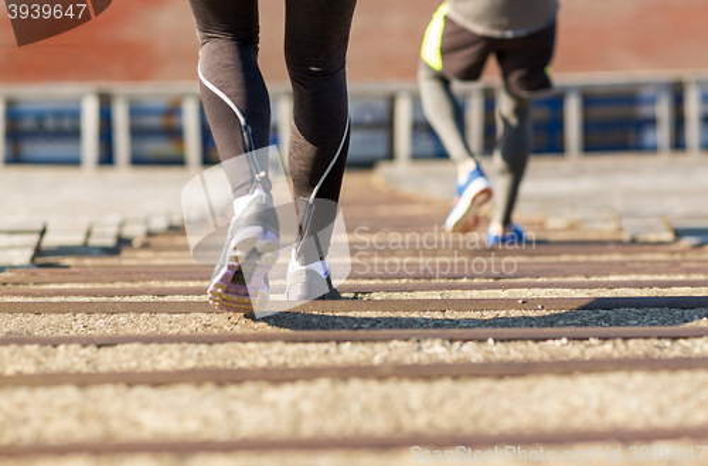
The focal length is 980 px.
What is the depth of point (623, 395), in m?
2.281
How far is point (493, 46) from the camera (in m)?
3.647
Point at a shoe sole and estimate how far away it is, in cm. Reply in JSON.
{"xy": [245, 272], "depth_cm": 255.0}
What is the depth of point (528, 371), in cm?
236.5
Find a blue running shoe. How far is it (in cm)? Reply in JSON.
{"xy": [467, 203], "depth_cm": 356.8}
